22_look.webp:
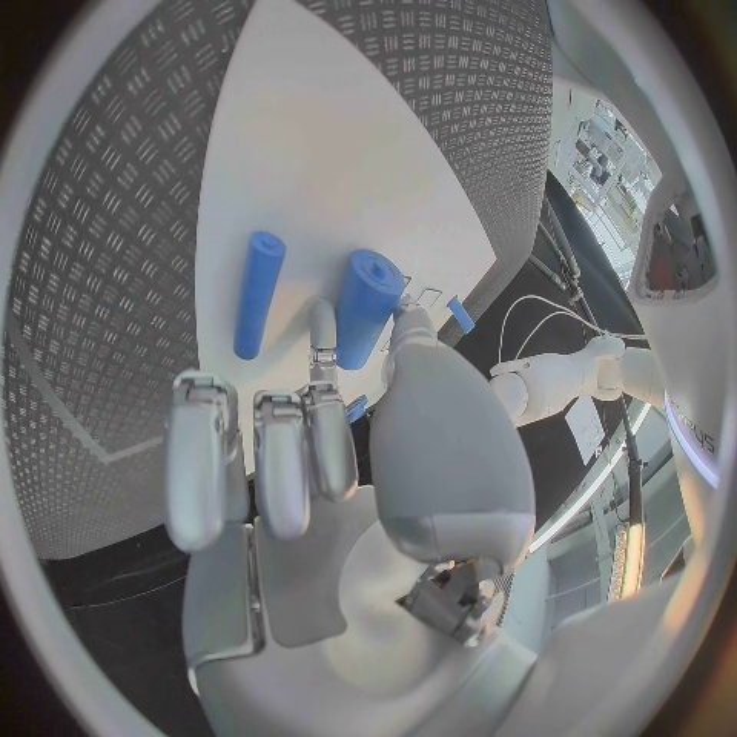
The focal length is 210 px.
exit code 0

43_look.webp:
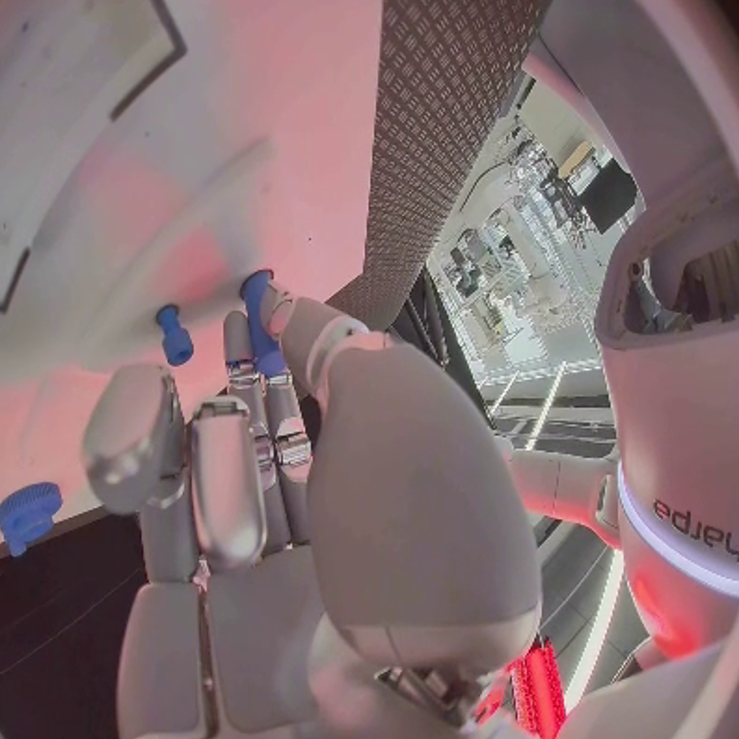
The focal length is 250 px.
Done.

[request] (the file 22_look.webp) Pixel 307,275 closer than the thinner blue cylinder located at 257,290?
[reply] no
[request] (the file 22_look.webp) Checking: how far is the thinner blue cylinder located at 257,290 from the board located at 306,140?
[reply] 5 cm
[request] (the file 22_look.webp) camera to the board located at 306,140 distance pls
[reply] 5 cm
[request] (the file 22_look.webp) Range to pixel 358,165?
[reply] 7 cm
